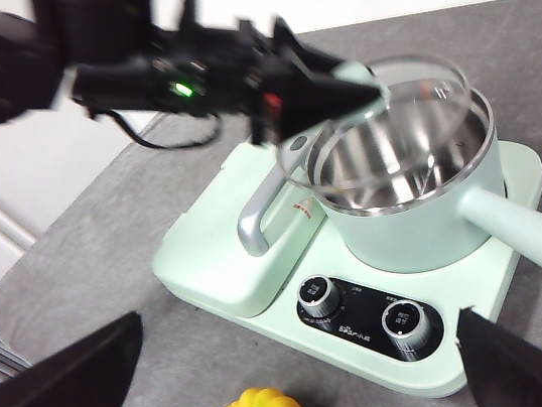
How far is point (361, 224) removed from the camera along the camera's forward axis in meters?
0.35

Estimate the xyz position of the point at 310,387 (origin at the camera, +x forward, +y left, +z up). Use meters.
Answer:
(0.413, -0.037, -0.170)

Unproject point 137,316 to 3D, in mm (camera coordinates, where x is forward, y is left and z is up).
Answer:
(127, 37, -31)

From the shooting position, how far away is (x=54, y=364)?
9.4cm

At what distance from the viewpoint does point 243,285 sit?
0.42 metres

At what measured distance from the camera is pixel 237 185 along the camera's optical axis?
1.749 ft

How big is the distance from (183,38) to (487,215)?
0.783ft

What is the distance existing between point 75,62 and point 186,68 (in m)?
0.07

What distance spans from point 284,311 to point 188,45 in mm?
240

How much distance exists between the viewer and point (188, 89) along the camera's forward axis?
0.31 m

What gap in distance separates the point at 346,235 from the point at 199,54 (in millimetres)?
191

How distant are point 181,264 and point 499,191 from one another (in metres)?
0.32

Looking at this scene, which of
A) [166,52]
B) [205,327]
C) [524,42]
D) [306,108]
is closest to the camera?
[166,52]

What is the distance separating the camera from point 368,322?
0.36 meters

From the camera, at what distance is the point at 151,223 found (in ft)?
2.42

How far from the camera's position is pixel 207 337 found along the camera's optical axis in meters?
0.52

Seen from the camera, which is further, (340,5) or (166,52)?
(340,5)

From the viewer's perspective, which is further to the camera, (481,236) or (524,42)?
(524,42)

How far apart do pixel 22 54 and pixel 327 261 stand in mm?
291

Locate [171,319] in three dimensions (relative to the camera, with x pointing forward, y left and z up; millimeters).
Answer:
(566, 122, -144)

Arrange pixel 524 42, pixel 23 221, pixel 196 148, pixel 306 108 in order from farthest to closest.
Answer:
pixel 23 221, pixel 196 148, pixel 524 42, pixel 306 108

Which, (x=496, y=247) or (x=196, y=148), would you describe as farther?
(x=196, y=148)

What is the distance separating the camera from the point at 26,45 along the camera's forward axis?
298 mm
